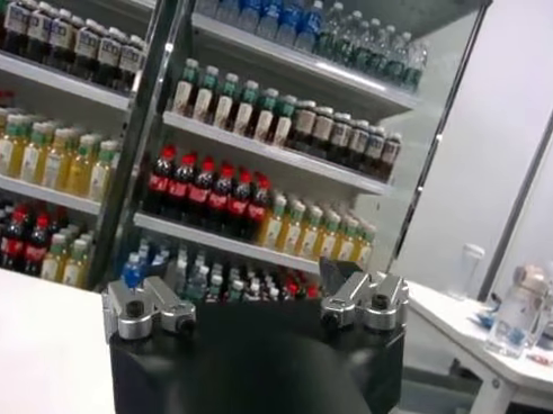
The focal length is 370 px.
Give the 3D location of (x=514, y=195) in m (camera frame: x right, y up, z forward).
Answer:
(1.335, 0.066, 2.158)

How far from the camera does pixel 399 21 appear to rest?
1.498 m

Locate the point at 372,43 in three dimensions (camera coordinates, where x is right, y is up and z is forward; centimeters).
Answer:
(33.9, 58.3, 135.1)

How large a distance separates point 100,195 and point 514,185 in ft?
6.987

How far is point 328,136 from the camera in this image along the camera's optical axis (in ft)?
4.482

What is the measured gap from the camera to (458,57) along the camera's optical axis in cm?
128.3

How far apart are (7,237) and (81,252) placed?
23.1cm

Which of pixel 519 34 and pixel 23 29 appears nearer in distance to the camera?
pixel 23 29

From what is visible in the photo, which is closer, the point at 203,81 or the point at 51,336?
the point at 51,336

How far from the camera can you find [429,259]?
2134 millimetres

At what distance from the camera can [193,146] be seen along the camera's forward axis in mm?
1491

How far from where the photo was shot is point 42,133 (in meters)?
1.167

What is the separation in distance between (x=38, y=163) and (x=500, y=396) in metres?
1.384

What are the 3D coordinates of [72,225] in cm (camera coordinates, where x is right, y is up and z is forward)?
(-77.8, -7.1, 138.0)

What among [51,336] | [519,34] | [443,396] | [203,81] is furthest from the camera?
[443,396]

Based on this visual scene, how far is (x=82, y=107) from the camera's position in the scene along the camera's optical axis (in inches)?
56.52

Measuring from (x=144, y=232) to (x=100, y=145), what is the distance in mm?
374

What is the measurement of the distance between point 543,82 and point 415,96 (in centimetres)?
116.0

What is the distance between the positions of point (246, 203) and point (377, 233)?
20.51 inches

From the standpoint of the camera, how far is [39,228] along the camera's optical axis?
118.9cm

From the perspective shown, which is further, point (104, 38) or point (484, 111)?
point (484, 111)

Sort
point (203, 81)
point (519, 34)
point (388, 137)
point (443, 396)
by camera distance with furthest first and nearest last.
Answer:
point (443, 396)
point (519, 34)
point (388, 137)
point (203, 81)

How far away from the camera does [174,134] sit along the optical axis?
1479 millimetres
